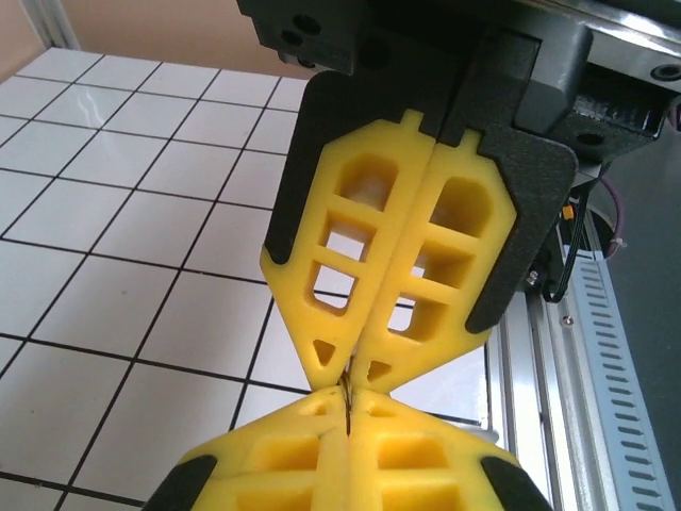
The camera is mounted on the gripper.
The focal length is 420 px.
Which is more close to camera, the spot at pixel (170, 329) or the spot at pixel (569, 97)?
the spot at pixel (569, 97)
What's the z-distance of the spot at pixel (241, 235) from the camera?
45 cm
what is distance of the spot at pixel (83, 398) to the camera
34 cm
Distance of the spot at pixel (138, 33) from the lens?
72 cm
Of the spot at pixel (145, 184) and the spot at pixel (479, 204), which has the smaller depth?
the spot at pixel (479, 204)
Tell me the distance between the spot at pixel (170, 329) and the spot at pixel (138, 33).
60 cm
